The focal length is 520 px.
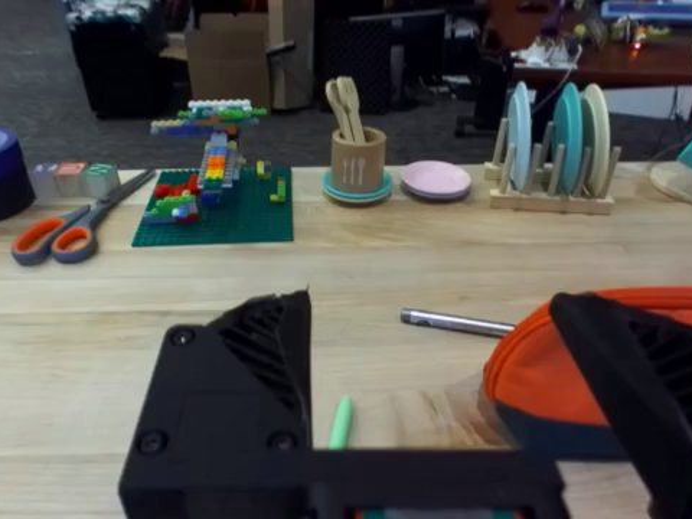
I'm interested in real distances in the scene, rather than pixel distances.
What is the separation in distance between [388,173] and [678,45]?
137.7 cm

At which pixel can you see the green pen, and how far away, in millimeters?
[340,423], 343 millimeters

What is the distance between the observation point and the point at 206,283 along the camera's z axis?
46.6cm

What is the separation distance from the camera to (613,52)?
57.89 inches

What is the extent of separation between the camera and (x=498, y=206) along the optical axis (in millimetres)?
586

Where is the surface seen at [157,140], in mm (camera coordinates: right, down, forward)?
(-1037, -655, 2839)

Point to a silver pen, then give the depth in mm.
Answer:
(457, 323), 423 mm

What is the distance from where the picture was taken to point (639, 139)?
2.83 metres

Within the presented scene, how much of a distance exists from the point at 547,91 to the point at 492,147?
1.41 m

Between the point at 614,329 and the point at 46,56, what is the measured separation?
4982mm

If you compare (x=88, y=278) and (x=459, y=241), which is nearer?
(x=88, y=278)

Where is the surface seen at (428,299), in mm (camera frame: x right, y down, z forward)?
(71, 34, 458)

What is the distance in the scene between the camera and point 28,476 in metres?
0.31

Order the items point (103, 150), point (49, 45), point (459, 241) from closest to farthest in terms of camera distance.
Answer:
1. point (459, 241)
2. point (103, 150)
3. point (49, 45)

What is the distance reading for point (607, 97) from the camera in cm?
309.4

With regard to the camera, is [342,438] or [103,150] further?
[103,150]

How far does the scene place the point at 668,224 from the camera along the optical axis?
0.57 m

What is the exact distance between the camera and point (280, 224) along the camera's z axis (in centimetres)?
54.7

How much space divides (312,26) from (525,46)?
1855 mm
